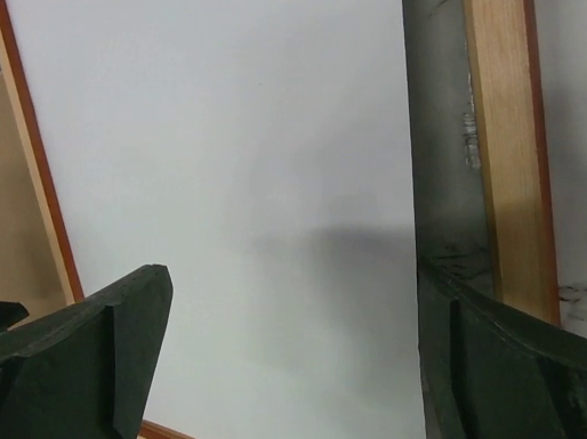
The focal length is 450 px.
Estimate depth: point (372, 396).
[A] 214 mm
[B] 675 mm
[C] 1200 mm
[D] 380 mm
A

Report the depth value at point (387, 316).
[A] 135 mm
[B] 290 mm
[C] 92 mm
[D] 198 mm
D

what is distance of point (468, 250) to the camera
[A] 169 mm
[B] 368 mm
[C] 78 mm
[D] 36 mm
A

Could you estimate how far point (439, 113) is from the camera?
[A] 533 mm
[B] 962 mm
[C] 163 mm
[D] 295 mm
C

